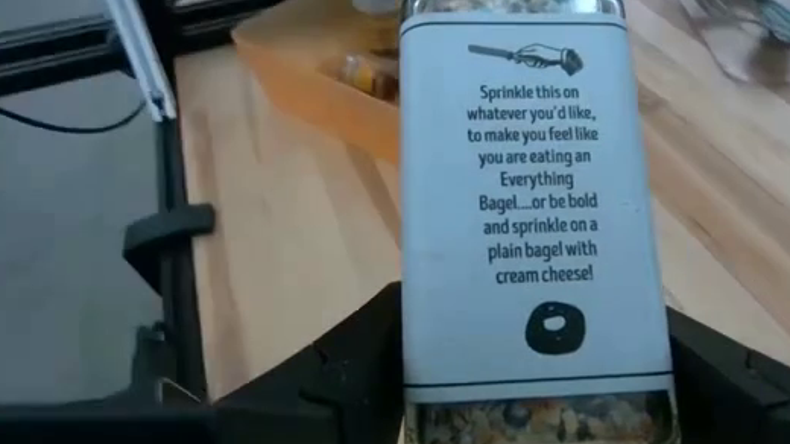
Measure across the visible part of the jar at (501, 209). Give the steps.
Actual span ≈ 4.0 cm
Edge pixels: (404, 211), (649, 208)
Span in the image = √((649 − 404)² + (211 − 208)²) = 245 px
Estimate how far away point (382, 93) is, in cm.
42.5
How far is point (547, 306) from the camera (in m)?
0.08
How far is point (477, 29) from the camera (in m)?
0.09
